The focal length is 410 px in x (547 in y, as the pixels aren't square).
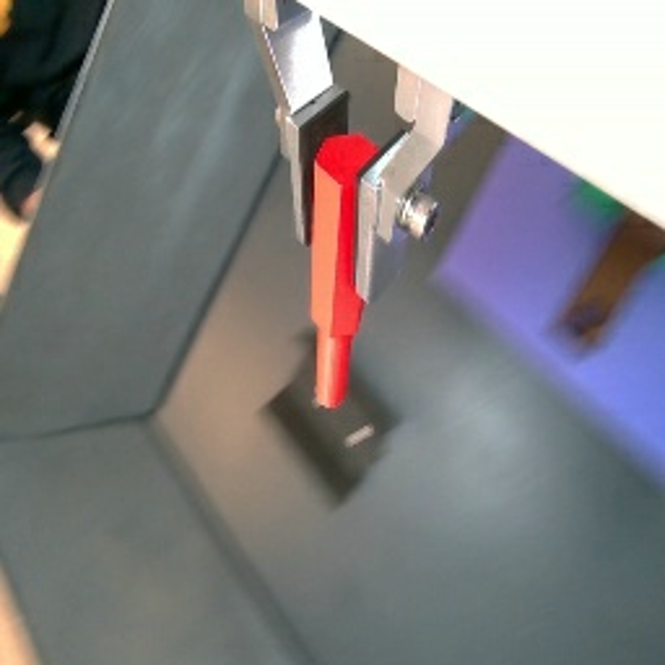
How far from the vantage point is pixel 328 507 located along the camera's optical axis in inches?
18.16

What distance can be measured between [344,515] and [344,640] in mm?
102

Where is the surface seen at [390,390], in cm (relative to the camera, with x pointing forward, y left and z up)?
(44.0, -7.1, -4.8)

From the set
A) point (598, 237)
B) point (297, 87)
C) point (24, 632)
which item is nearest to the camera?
point (297, 87)

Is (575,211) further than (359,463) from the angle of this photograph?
No

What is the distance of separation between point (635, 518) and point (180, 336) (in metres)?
0.515

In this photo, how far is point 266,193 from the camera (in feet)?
1.691

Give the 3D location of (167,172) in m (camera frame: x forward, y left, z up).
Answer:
(0.483, 0.189, 0.143)

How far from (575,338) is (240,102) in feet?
1.307

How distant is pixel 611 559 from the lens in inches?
13.90

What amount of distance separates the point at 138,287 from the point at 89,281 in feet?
0.185

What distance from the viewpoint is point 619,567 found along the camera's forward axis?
351 millimetres

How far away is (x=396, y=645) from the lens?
42.3cm

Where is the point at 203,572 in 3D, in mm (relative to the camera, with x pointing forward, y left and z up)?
(492, 148, -221)

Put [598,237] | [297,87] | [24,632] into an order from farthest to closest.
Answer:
[24,632] > [598,237] > [297,87]

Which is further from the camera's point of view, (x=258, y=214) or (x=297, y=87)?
(x=258, y=214)

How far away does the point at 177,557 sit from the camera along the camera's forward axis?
1.622 ft

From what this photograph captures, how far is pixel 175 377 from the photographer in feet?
1.839

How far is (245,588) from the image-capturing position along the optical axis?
1.614 feet

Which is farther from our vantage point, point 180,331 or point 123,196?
point 180,331

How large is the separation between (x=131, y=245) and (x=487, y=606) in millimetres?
497

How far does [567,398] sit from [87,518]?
548 mm

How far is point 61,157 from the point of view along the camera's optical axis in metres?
0.444
